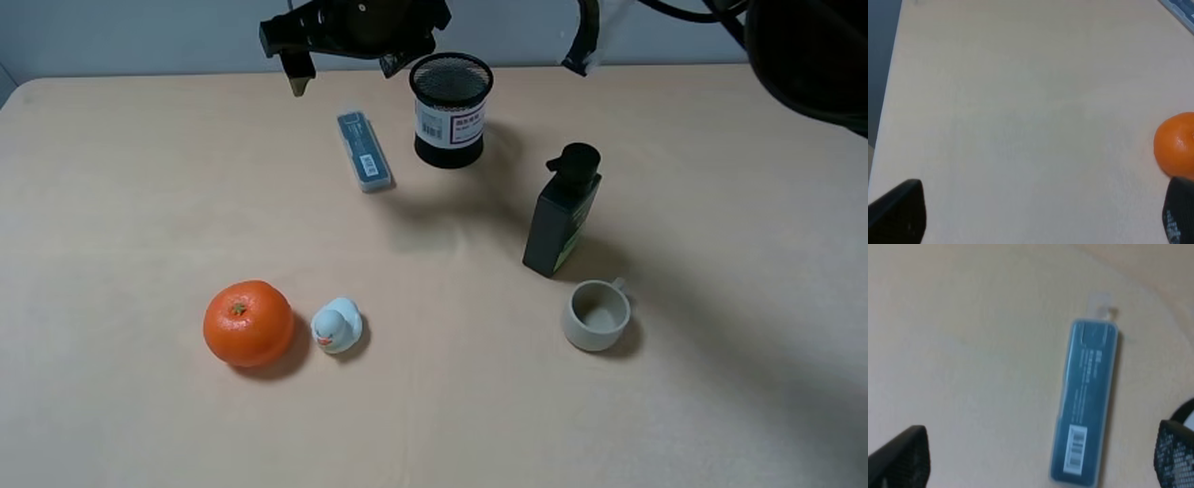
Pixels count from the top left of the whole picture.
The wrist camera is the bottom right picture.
The arm's lateral step to align the jaws with the case located at <1084, 429> is 0.035 meters right.
Looking down the gripper's axis, the fingertips are behind the case located at <1084, 429> by 0.077 meters.
